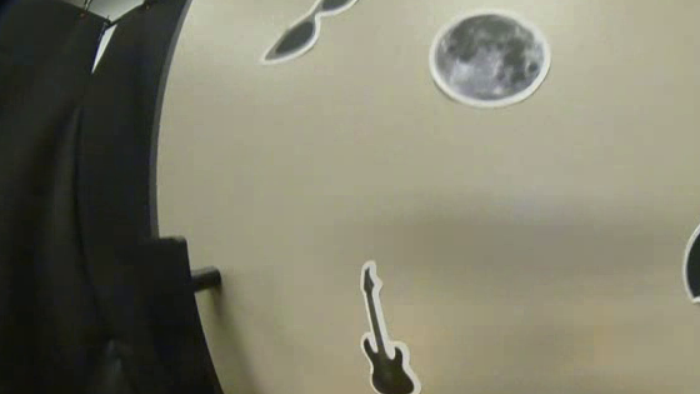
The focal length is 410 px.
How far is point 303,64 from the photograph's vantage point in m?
0.176

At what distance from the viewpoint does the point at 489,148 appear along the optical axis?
0.475 feet

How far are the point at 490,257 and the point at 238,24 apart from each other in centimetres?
18.9

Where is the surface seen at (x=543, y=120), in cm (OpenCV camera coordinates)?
(7.1, -3.5, 13.8)

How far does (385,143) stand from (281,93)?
6.0 cm

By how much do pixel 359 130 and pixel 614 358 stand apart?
15.0cm

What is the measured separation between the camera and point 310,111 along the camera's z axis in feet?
0.566

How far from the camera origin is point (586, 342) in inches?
5.01

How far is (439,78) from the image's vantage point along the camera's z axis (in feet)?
0.499

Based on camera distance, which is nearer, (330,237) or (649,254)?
(649,254)

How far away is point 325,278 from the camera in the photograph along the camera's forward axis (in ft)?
0.549

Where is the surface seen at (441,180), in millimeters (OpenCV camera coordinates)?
(35, -7, 150)

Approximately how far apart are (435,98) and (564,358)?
0.131 meters

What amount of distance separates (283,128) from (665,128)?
162mm

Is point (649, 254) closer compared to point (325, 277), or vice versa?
point (649, 254)

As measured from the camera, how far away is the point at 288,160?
0.577ft

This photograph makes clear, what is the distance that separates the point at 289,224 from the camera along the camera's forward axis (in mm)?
174

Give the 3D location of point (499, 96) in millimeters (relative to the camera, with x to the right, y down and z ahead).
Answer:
(55, -45, 144)

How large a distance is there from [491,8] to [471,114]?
56 millimetres

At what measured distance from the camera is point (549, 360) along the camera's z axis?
0.434 feet

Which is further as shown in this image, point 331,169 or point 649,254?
point 331,169
